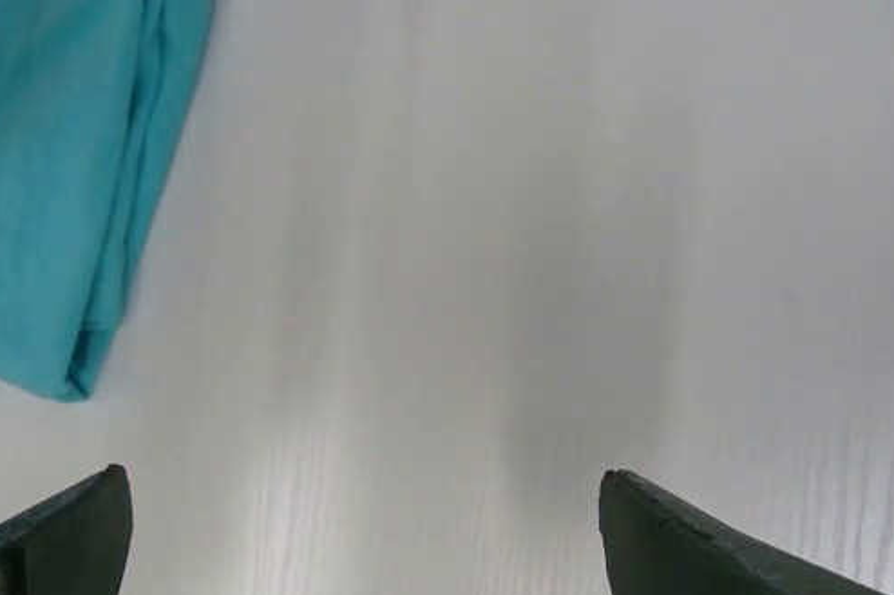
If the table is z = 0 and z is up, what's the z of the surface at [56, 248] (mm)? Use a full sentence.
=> Relative to the table, the height of the surface at [56, 248] is 23 mm.
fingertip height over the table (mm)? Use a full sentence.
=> To bring its tips level with the table, the hand must descend 162 mm.
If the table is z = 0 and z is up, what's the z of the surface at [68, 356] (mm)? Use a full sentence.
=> The surface at [68, 356] is 17 mm above the table.
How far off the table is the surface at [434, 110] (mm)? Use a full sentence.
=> Measured up from the table, the surface at [434, 110] is at 0 mm.
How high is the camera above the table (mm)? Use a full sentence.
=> The lens's height over the table is 300 mm.
